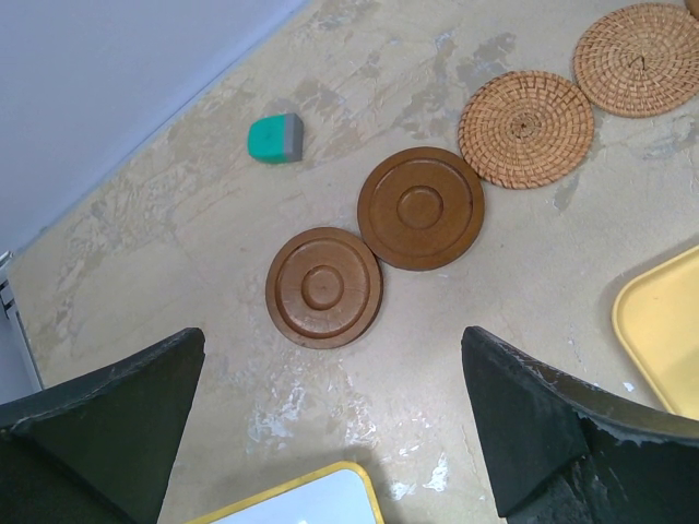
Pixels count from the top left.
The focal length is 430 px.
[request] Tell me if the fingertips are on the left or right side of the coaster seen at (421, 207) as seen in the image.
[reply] left
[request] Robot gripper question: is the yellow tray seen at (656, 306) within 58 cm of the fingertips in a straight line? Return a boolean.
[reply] True
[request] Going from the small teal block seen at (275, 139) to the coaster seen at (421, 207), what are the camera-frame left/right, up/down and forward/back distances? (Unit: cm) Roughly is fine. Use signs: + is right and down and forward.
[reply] (+13, +7, -4)
